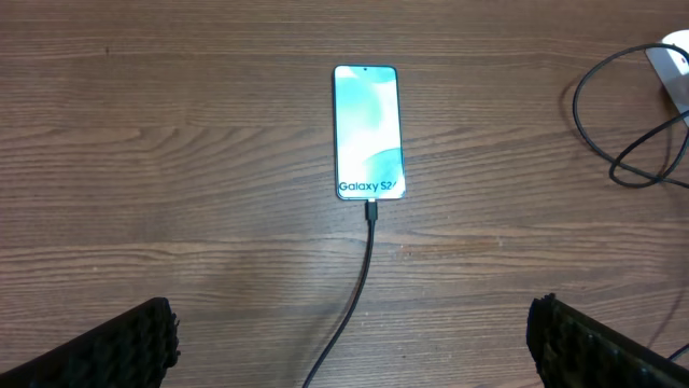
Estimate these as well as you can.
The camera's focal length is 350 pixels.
How far are the fingers' ends from the phone?
Options: 154mm | 303mm
Answer: 303mm
